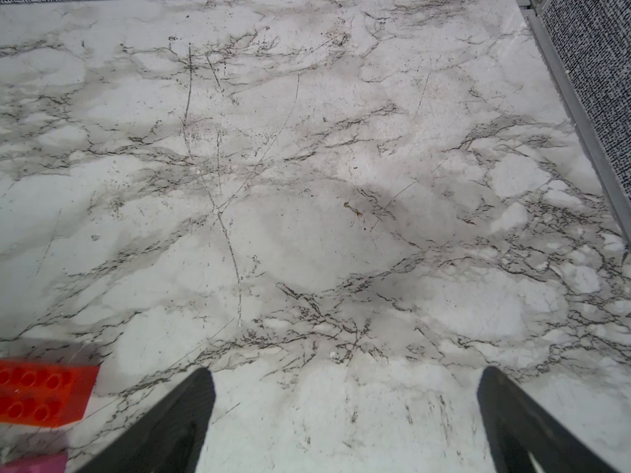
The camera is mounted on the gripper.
1. How much lateral travel brings the tool tip in line with the pink brick near (41, 469)?
18.6 centimetres to the left.
2. How much lateral travel brings the tool tip in line with the long red lego brick near (22, 393)?
21.0 centimetres to the left.
3. How much reach is still needed along the approach axis to get level with the pink brick near (41, 469)?
About 2.5 centimetres.
4. Along the tool's pointing axis, how far past the tip is the long red lego brick near (22, 393)?
About 5.1 centimetres.
